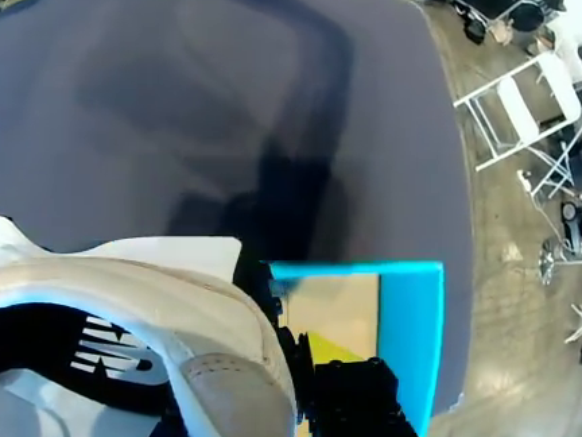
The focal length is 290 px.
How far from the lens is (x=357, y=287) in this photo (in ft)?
1.337

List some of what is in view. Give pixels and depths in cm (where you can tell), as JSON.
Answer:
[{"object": "open box", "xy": [410, 337], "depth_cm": 32.9}, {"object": "heel collar", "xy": [240, 378]}]

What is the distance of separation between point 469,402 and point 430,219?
184.9 cm

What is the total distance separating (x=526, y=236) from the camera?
1.651m

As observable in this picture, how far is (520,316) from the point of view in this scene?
5.163ft

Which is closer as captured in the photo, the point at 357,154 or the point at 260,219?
the point at 260,219

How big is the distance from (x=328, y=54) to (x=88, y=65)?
431 millimetres

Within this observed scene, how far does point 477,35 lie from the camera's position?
175.3 cm

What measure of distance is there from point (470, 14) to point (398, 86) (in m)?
2.589

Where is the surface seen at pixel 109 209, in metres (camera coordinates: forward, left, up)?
(0.340, 0.252, 0.013)

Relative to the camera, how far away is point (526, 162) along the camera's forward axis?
175.8 centimetres

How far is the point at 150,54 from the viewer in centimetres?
37.6

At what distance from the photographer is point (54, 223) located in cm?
31.4

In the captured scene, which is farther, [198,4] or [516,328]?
[516,328]

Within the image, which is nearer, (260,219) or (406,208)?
(260,219)

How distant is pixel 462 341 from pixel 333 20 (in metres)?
0.693

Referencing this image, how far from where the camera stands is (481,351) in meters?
1.430

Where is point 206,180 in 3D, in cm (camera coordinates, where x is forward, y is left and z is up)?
(37.8, 11.6, 5.3)
